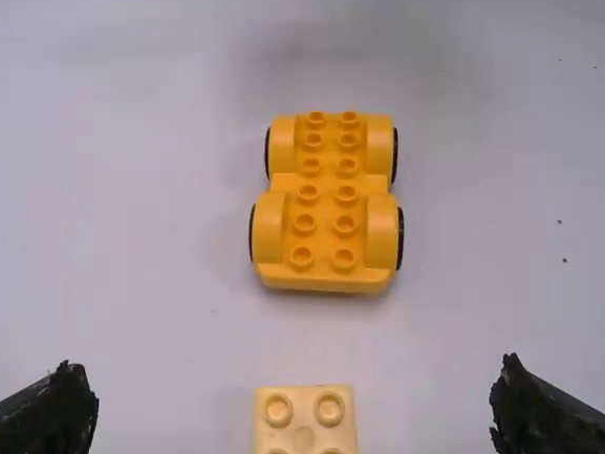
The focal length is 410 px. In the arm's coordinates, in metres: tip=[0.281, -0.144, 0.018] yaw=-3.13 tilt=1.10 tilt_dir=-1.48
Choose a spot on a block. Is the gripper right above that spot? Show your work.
Block: pixel (305, 439)
Going straight down, the gripper lands at: (306, 424)
Gap right in the picture ≈ 0.000 m
Gap up in the picture ≈ -0.004 m
Picture right, in the arm's axes = (cos(yaw), sin(yaw)) = (cos(-3.13), sin(-3.13)) = (-1.000, -0.012)
Picture up, in the arm's axes = (-sin(yaw), cos(yaw)) = (0.012, -1.000)
Move = gap right × picture right + gap up × picture up = 0.000 × (-1.000, -0.012) + (-0.004) × (0.012, -1.000) = (0.000, 0.004) m
Goal = tip + move = (0.281, -0.144) + (0.000, 0.004) = (0.281, -0.140) m
Length of the move = √(0.000² + 0.004²) = 0.004 m
Lined up (within 0.02 m)? 0.004 < 0.02, so yes
